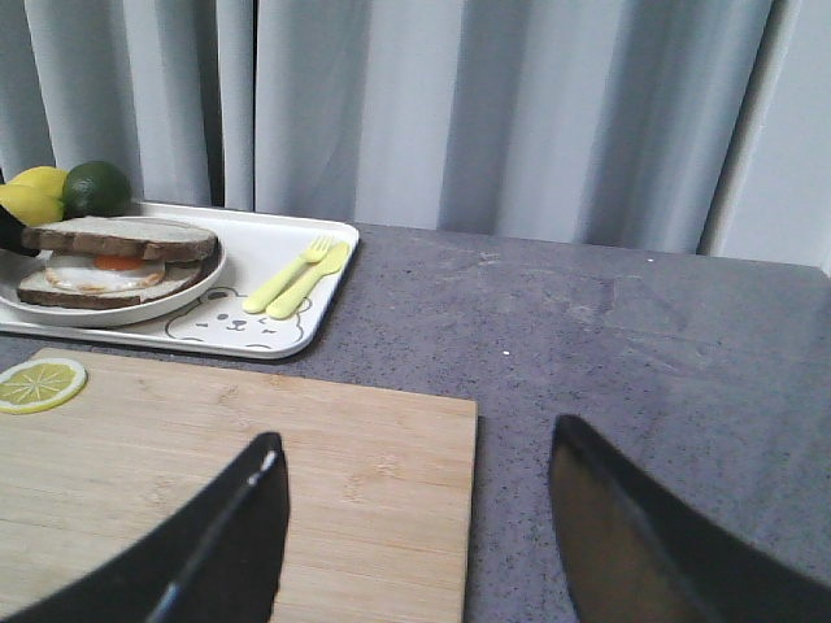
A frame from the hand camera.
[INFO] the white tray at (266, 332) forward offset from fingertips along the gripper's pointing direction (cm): 39.7
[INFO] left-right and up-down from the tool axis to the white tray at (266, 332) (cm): left by 12.8, down by 14.7
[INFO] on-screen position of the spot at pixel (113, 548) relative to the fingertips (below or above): below
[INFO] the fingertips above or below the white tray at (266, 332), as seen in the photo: below
